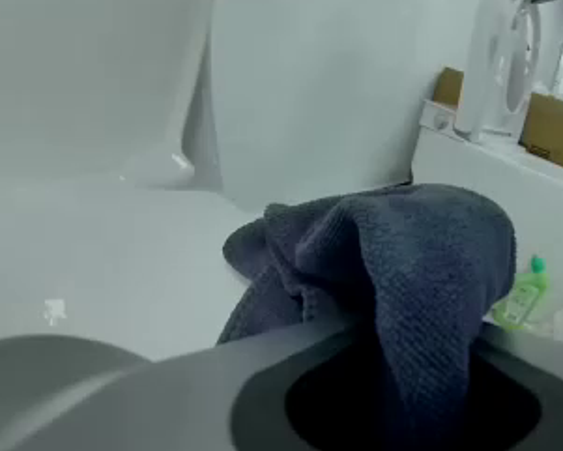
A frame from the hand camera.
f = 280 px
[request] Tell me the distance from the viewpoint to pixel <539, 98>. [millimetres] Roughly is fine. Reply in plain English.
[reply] Looking through the camera, pixel <539, 98> is about 627 mm away.
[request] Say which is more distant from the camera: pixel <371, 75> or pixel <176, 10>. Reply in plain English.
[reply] Given pixel <371, 75> and pixel <176, 10>, the farther one from the lens is pixel <371, 75>.
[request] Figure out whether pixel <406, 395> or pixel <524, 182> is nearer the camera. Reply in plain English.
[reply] In the comparison between pixel <524, 182> and pixel <406, 395>, the closer to the camera is pixel <406, 395>.
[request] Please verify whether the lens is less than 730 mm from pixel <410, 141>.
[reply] no
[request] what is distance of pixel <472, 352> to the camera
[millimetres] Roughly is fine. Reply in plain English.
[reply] In camera coordinates, pixel <472, 352> has a depth of 68 mm.
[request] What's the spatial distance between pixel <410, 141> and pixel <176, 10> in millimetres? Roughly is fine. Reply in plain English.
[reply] The Euclidean distance from pixel <410, 141> to pixel <176, 10> measures 1093 mm.
